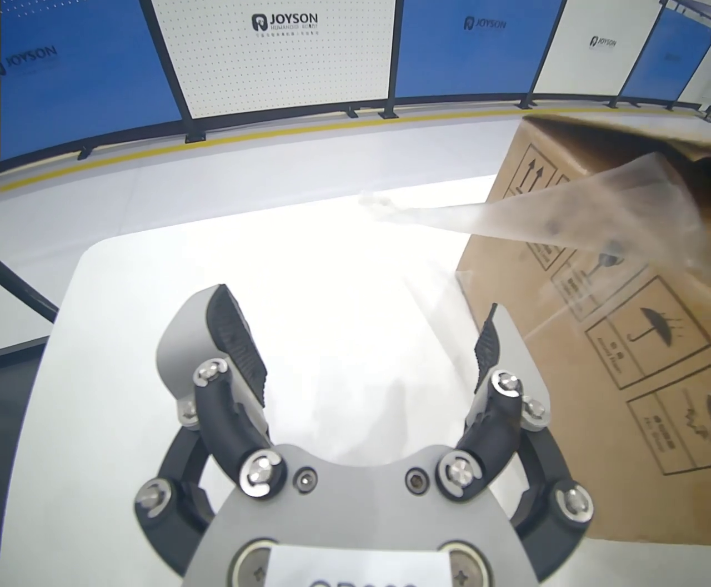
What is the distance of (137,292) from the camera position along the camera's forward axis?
272 mm

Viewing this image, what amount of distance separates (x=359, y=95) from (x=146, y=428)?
2433mm

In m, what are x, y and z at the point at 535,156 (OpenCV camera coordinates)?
(0.107, -0.085, 0.158)

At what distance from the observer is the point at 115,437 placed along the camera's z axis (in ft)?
0.626

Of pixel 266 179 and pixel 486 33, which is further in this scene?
pixel 486 33

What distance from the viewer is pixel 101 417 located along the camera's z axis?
19.8 cm

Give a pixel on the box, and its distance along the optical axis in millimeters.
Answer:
(612, 344), 127 millimeters

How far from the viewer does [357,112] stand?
2.117 metres

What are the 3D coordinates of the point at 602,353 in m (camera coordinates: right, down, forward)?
(0.127, 0.032, 0.133)

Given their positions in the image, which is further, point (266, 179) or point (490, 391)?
point (266, 179)

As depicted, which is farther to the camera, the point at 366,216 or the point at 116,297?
the point at 366,216

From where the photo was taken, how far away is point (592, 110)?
8.423 ft

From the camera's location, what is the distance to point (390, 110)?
6.977 ft

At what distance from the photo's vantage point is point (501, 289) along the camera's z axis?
8.28 inches

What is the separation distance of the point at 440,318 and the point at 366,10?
2.317 m

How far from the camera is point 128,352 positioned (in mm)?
232

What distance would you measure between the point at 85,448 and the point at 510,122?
9.817 ft

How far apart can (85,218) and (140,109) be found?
85.5 centimetres
